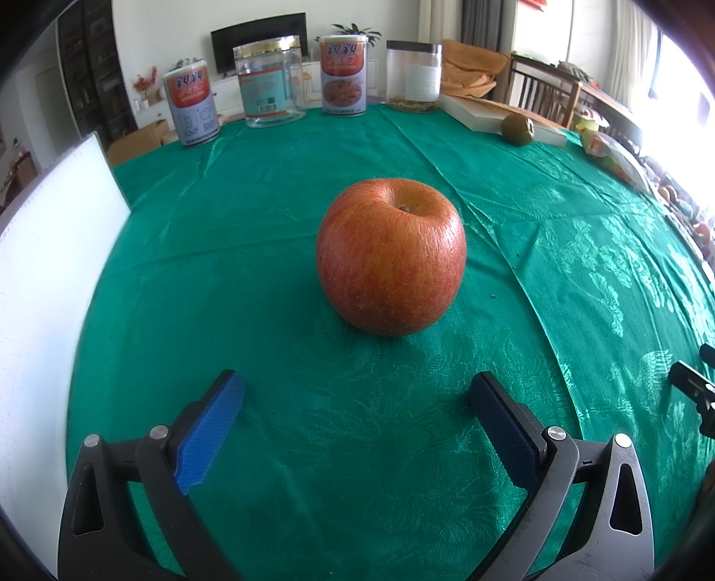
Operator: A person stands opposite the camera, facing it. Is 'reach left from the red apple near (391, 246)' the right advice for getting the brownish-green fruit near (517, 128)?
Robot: yes
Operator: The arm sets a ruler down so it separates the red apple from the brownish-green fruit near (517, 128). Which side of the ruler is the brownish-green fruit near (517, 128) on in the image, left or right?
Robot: right
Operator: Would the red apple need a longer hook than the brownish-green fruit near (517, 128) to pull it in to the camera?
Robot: no
